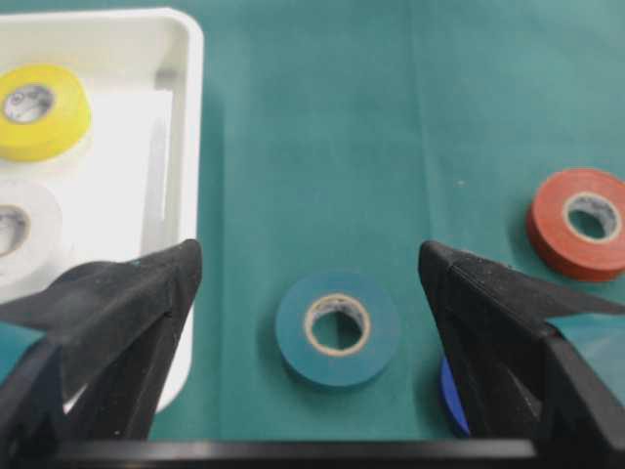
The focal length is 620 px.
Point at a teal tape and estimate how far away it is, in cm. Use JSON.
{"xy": [346, 292], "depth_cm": 36.4}
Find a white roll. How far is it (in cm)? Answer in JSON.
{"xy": [35, 248], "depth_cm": 37.0}
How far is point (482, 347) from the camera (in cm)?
13.6
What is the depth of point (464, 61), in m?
0.480
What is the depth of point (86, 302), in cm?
11.0
